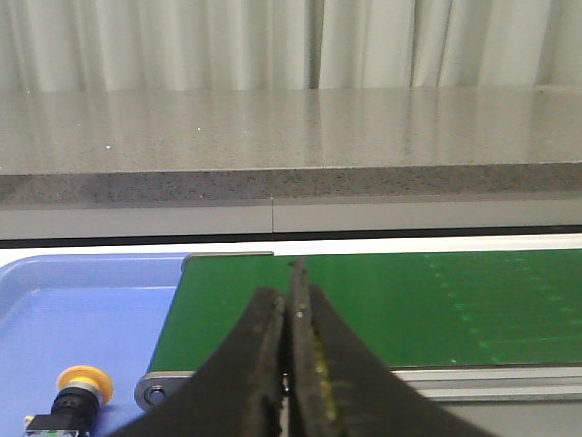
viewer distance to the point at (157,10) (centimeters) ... 106
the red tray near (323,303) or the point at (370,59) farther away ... red tray not visible
